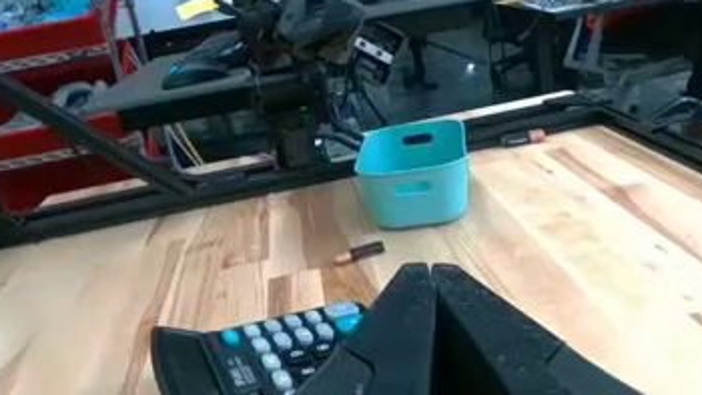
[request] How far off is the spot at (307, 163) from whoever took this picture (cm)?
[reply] 77 cm
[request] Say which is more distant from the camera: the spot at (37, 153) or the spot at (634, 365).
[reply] The spot at (37, 153)
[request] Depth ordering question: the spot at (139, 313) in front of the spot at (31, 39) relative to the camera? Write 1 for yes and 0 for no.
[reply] 1
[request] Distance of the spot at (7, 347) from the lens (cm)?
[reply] 52 cm
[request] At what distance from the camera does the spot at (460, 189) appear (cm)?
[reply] 58 cm
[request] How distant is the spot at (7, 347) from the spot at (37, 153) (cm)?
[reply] 198 cm
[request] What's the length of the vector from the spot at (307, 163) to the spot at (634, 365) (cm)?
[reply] 48 cm
